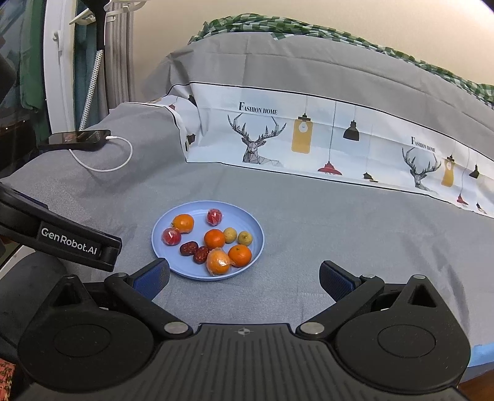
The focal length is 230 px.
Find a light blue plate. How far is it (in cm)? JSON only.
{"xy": [235, 217], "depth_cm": 46.1}
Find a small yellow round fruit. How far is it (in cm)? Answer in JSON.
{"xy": [230, 233], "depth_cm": 41.0}
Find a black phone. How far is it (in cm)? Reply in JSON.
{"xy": [86, 139], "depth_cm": 35.3}
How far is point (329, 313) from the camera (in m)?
0.07
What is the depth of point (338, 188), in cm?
61.0
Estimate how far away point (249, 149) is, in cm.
73.2
